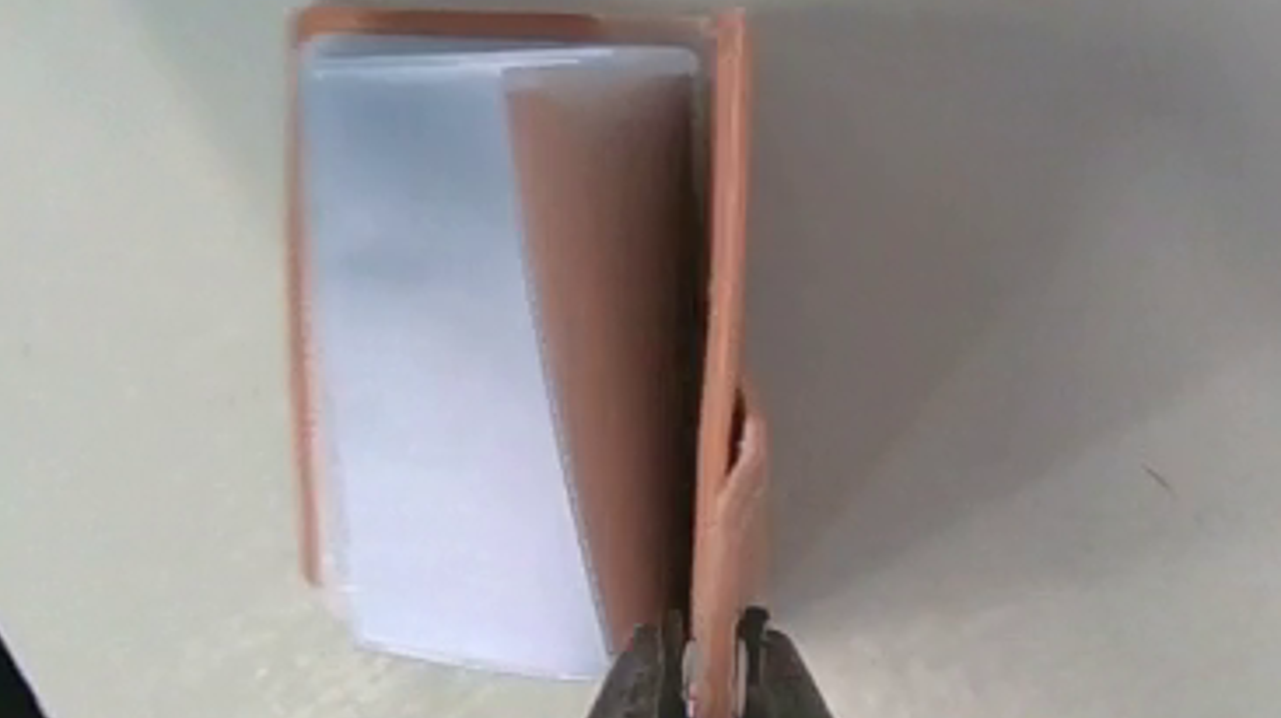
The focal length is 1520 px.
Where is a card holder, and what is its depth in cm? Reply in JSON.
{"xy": [516, 141], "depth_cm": 21.2}
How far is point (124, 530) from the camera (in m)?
0.301
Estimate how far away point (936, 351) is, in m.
0.229
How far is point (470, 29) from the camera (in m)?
0.245
